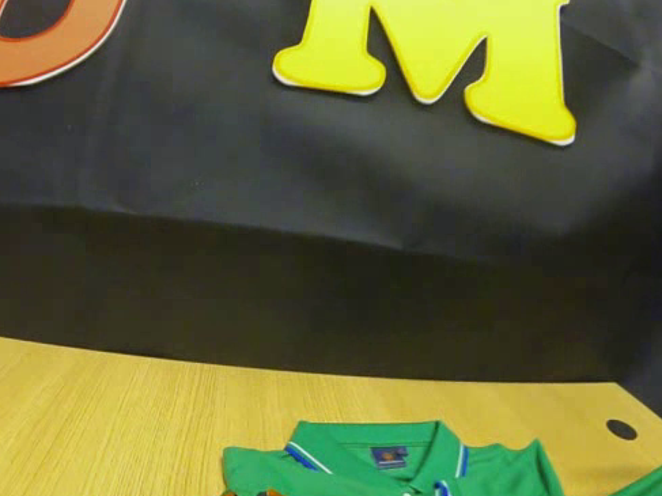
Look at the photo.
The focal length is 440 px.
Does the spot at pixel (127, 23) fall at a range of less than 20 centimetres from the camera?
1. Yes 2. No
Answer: 2. No
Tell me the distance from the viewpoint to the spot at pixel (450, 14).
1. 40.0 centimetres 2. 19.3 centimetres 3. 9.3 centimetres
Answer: 1. 40.0 centimetres
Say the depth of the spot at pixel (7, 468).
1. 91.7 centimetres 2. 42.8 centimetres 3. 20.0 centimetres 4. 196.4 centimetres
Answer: 3. 20.0 centimetres
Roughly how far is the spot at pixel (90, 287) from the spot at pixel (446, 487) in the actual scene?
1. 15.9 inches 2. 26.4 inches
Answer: 1. 15.9 inches
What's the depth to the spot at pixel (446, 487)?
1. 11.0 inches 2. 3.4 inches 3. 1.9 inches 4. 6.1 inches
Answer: 1. 11.0 inches
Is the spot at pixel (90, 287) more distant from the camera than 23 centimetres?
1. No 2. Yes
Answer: 2. Yes
